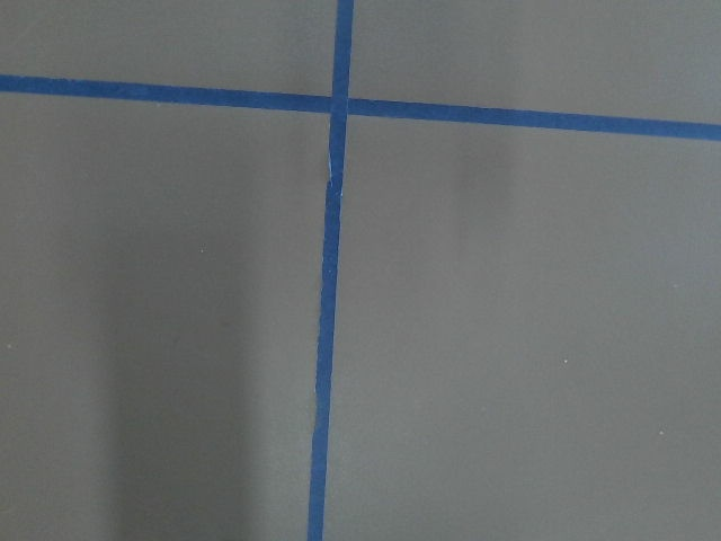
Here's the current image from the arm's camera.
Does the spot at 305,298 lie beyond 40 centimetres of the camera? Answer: No.
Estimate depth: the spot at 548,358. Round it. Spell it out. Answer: Thirty-three centimetres.
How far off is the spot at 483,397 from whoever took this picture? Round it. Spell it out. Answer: Thirty-three centimetres.
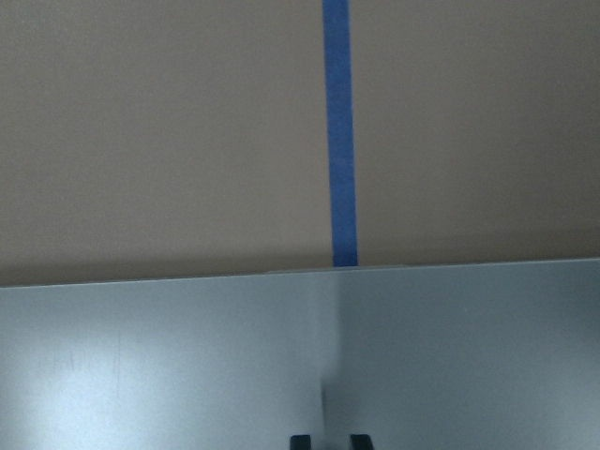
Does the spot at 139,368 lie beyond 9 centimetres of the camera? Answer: Yes.
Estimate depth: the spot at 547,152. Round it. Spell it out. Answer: Seventeen centimetres.
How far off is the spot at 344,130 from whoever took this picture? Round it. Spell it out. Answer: Seventeen centimetres.
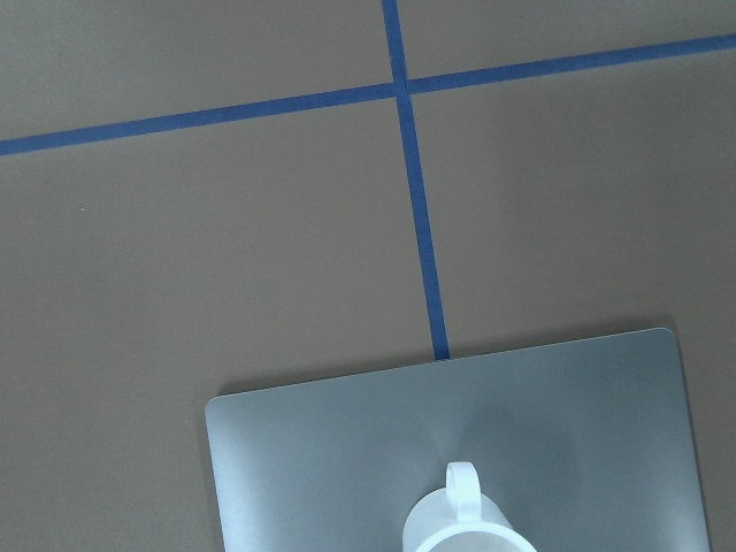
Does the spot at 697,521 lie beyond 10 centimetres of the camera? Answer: Yes.
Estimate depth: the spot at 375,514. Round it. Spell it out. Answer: Thirty-four centimetres.
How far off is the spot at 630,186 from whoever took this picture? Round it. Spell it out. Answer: Thirty-five centimetres.
